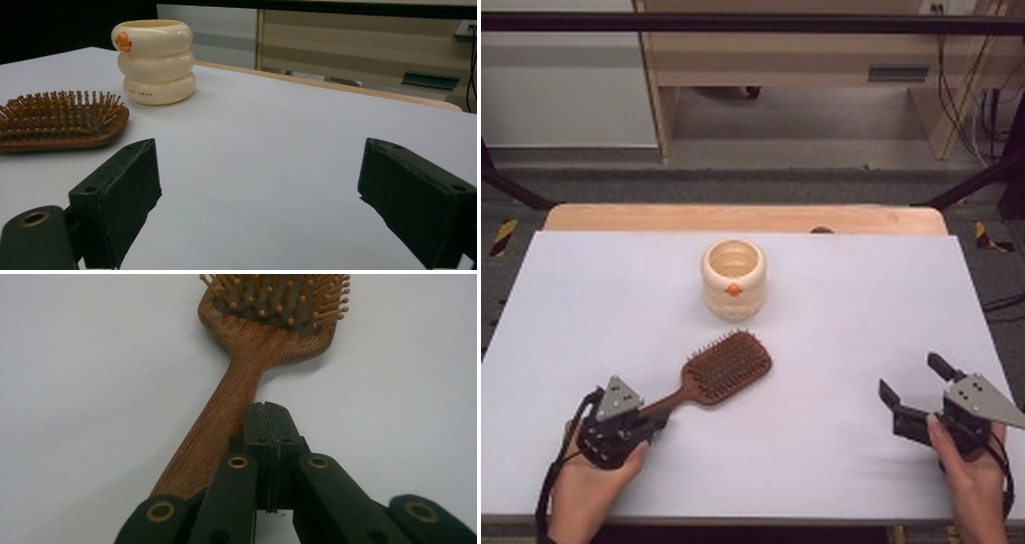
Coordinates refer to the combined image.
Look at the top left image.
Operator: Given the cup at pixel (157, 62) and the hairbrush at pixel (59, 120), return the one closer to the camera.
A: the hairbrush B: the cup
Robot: A
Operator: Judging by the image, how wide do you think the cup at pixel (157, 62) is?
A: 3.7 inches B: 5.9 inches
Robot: A
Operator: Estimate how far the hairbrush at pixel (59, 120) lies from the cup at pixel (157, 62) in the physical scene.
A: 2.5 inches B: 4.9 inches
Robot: B
